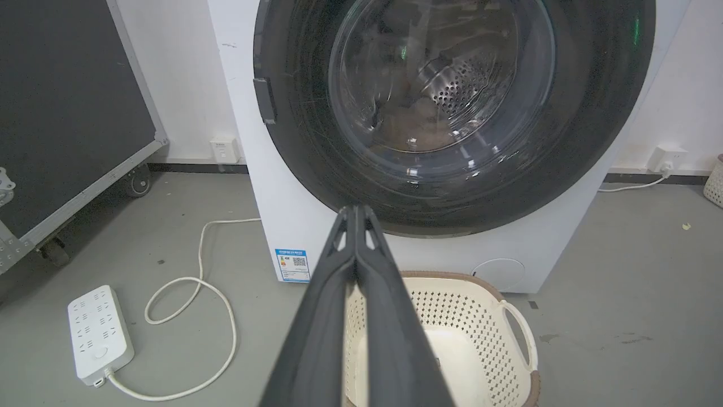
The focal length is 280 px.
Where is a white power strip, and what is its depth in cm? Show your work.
Location: (104, 351)
Endpoints: (72, 345), (126, 328)
Span in the image = √((126 − 72)² + (345 − 328)²) = 57 px
Actual span ≈ 11.3 cm
Distance = focal length × actual span / span in the image = 280 × 11.3 / 57 = 55.5 cm
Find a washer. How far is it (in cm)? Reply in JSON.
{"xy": [438, 111], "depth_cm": 44.2}
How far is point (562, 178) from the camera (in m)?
0.40
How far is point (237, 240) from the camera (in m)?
0.83
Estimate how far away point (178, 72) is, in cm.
94.8
